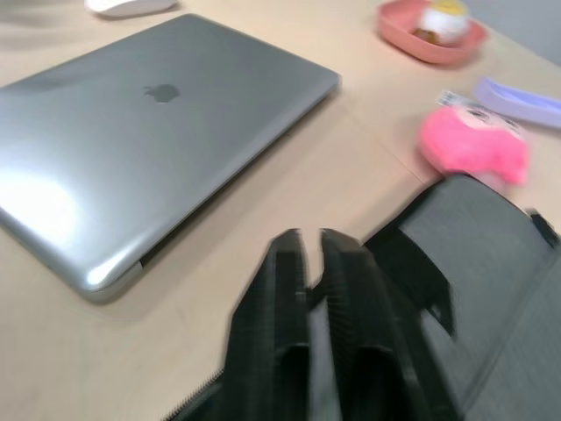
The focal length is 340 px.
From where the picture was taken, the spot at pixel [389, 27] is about 46.4 centimeters away.
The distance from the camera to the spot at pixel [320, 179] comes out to 28.8 centimeters.
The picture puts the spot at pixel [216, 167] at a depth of 25.1 centimeters.
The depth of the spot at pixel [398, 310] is 6.7 centimeters.
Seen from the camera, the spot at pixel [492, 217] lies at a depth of 26.4 centimeters.
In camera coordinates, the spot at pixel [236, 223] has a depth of 24.2 centimeters.
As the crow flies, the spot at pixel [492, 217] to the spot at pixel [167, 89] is 29.0 centimeters.
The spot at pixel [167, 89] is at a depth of 30.4 centimeters.
